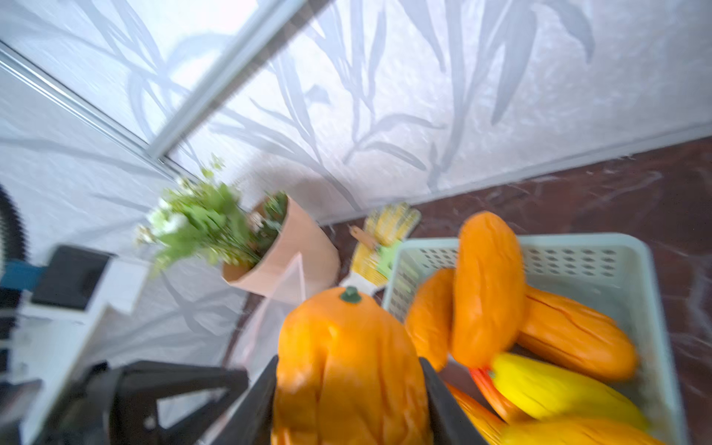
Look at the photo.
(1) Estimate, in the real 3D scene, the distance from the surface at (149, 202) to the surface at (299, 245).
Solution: 47.8 centimeters
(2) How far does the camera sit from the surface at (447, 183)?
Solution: 51.2 centimeters
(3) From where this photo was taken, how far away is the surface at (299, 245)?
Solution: 46.1 centimeters
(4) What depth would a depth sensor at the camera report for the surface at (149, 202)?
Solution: 65.3 centimeters
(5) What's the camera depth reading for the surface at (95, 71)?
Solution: 49.0 centimeters
